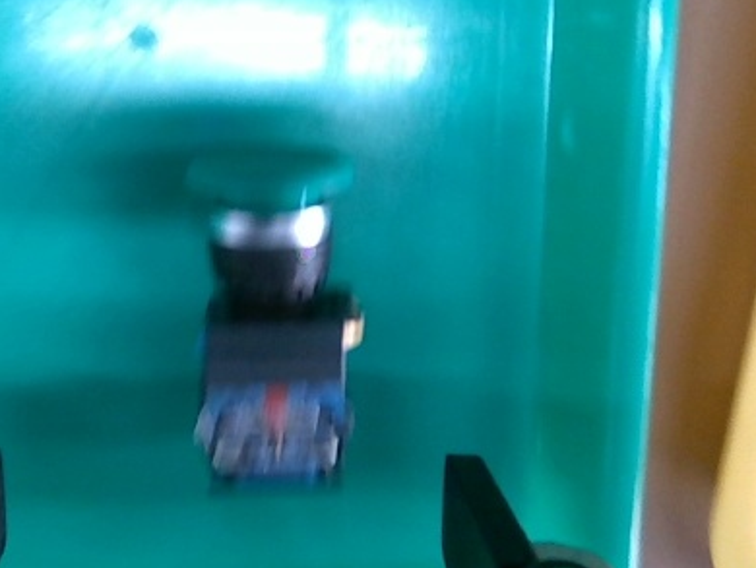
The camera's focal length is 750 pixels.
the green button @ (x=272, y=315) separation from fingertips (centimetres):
3.7
